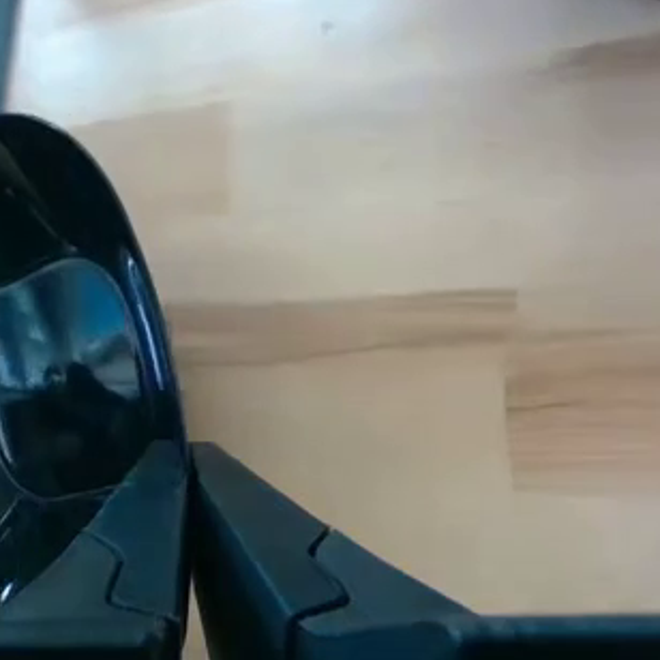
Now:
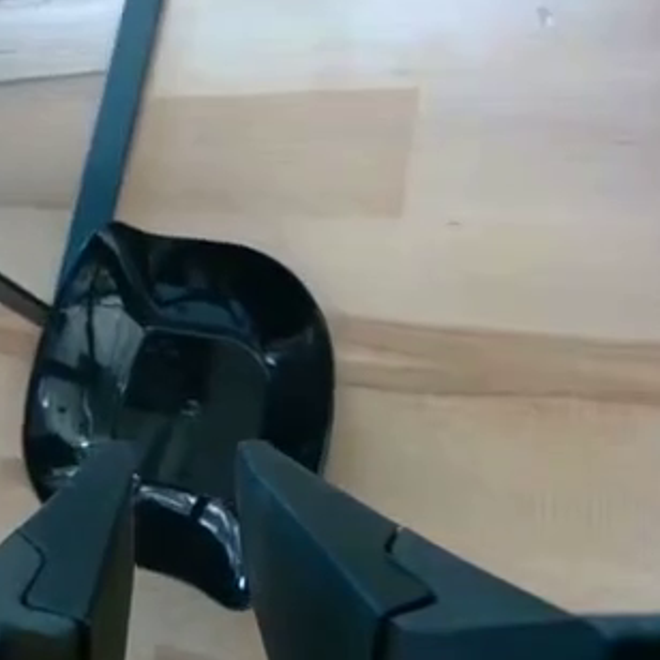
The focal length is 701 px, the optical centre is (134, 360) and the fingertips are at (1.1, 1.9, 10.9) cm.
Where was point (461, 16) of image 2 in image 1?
[259, 36]
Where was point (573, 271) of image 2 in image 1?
[373, 239]
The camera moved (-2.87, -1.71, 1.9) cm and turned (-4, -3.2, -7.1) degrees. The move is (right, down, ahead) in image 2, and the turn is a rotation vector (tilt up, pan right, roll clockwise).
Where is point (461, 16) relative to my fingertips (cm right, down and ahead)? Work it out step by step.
Match in image 1: (259, 36)
Lens distortion: small
Corrected for the turn = (259, 36) rotated by (4, 3.2, 7.1) degrees = (349, -9)
Disparity in x = 349 - 461 = -112 px
Pixels from centre = 349 - 134 = 215 px
Depth = (focal length * move right - pixels from centre * move ahead) / disparity = (701 * (-2.87) - 215 * 1.9) / (-112) = (-2011.87 - 408.5) / (-112) = -2420.37 / (-112) = 21.6 cm
Right of the camera ≈ 10.2 cm
Down from the camera ≈ -10.8 cm
Offset = (right, down, depth) - fingertips = (10.2, -10.8, 21.6) - (1.1, 1.9, 10.9) = (9.1, -12.7, 10.7) cm
Would closing now pinch that exact spot? no
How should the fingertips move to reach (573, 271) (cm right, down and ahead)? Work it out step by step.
Match in image 1: (373, 239)
Lens distortion: small
Corrected for the turn = (373, 239) rotated by (4, 3.2, 7.1) degrees = (438, 219)
Disparity in x = 438 - 573 = -135 px
Pixels from centre = 438 - 134 = 304 px
Depth = (focal length * move right - pixels from centre * move ahead) / disparity = (701 * (-2.87) - 304 * 1.9) / (-135) = (-2011.87 - 577.6) / (-135) = -2589.47 / (-135) = 19.2 cm
Right of the camera ≈ 12.2 cm
Down from the camera ≈ -2.5 cm
Offset = (right, down, depth) - fingertips = (12.2, -2.5, 19.2) - (1.1, 1.9, 10.9) = (11.1, -4.4, 8.3) cm
Would closing now pinch that exact spot? no
